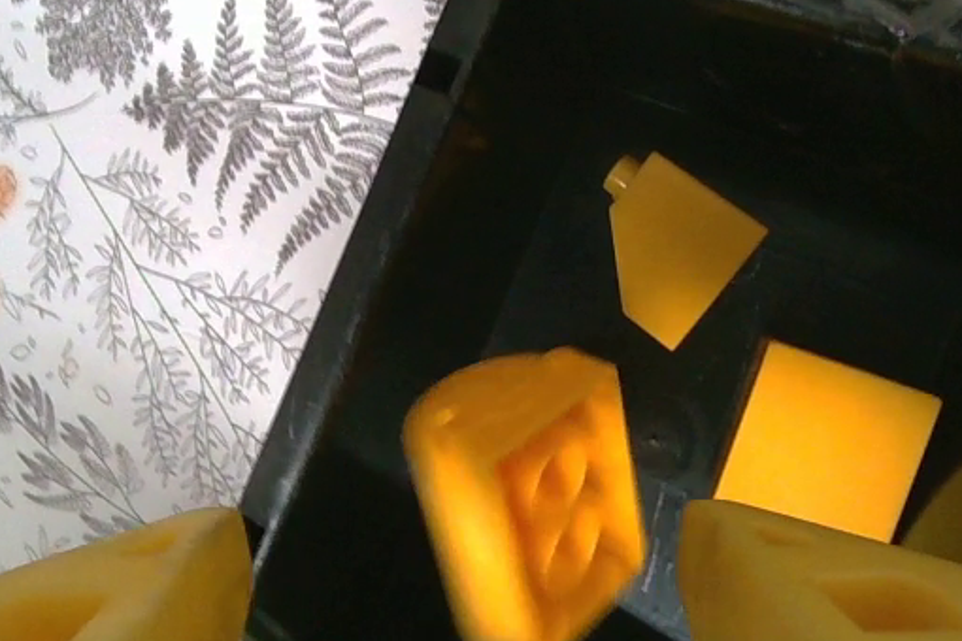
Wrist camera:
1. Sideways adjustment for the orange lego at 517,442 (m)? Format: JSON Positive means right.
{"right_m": 0.01}
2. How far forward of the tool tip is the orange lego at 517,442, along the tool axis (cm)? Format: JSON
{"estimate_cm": 4}
